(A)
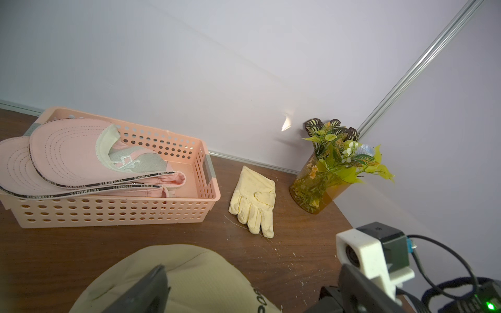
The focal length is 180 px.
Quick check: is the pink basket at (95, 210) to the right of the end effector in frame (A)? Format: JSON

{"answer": false}

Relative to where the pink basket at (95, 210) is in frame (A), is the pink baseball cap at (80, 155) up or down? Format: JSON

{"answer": "up"}

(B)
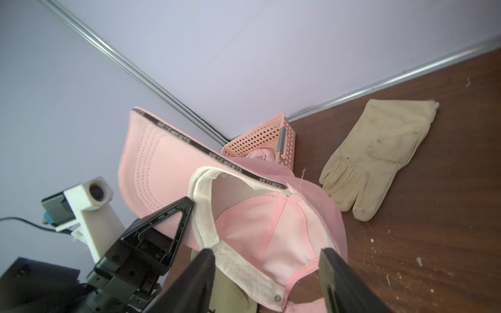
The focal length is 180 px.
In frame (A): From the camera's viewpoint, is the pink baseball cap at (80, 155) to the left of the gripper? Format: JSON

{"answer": true}

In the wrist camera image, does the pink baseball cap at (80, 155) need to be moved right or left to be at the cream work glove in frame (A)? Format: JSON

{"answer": "right"}

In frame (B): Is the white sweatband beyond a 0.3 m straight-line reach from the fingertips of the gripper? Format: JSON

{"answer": false}

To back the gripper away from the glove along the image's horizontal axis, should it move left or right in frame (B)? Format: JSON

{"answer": "left"}

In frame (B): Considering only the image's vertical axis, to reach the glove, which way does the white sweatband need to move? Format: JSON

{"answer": "up"}

